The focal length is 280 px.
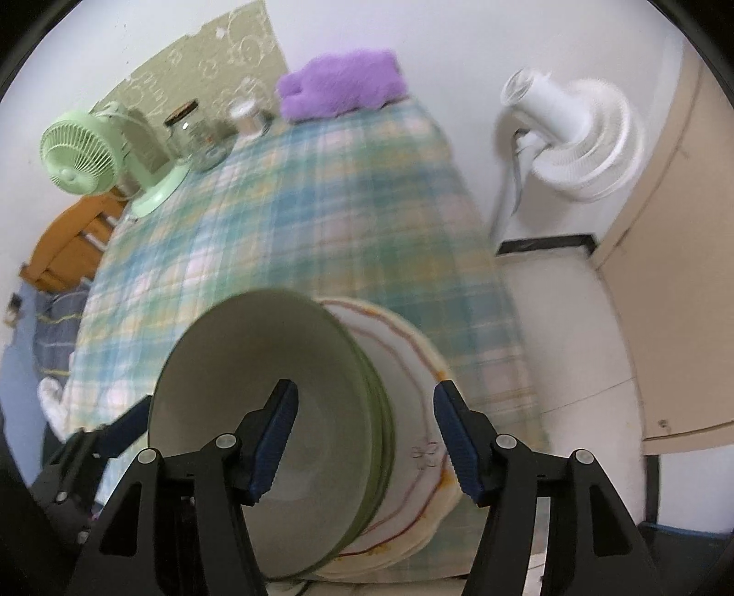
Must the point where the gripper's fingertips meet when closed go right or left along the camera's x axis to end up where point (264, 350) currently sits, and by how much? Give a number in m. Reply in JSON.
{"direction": "left", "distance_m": 0.052}

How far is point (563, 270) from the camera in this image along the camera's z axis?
96.4cm

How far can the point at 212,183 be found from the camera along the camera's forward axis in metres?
0.40

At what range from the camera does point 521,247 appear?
3.288 feet

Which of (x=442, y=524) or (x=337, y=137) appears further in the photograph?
(x=337, y=137)

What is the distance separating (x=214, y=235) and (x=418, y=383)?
326 mm

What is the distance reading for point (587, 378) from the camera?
78.6 cm

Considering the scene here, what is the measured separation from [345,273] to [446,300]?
9.8cm

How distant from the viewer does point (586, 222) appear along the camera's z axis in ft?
2.72

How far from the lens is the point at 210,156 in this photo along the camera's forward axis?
0.40m

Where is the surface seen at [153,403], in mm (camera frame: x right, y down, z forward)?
(-113, 48, 114)

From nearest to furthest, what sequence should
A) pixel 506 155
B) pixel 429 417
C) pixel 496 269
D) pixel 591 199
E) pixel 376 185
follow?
pixel 429 417 < pixel 496 269 < pixel 376 185 < pixel 591 199 < pixel 506 155

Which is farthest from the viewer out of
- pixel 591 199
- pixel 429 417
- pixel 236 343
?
pixel 591 199

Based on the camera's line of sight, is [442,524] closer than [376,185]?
Yes

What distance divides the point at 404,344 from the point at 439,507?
10.5 centimetres

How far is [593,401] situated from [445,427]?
1073mm

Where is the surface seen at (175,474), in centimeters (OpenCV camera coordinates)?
(-5.5, 4.6, 5.8)

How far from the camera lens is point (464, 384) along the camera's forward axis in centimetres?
20.8

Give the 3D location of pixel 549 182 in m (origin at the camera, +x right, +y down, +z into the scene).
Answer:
(0.353, -0.252, 0.414)

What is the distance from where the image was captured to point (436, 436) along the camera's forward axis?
152mm

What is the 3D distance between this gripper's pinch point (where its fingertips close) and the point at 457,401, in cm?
4.7

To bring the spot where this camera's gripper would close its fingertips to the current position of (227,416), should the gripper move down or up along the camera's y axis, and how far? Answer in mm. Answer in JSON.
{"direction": "down", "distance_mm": 21}

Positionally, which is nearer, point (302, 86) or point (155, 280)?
point (155, 280)

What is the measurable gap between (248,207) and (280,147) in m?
0.15

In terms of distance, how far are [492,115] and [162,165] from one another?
2.601ft

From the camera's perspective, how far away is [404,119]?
0.37 m

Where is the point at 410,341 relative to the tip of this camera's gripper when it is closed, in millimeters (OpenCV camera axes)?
(27, -19, 46)
